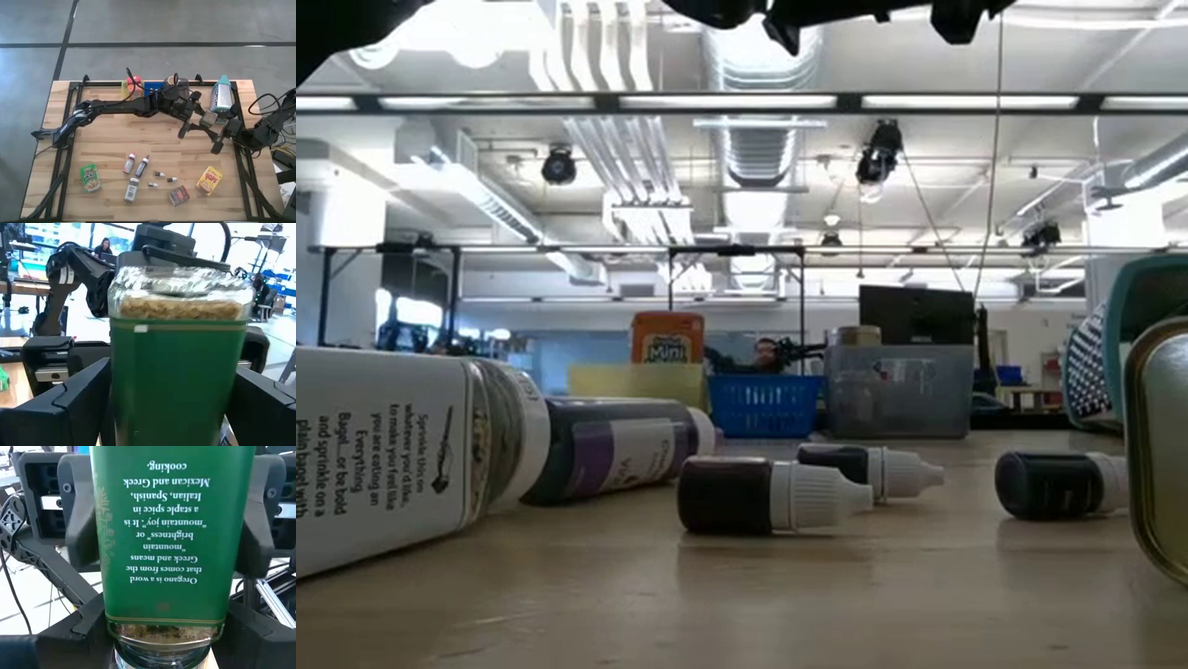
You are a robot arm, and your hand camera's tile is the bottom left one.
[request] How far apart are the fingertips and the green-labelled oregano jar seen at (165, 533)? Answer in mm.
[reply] 58 mm in a straight line.
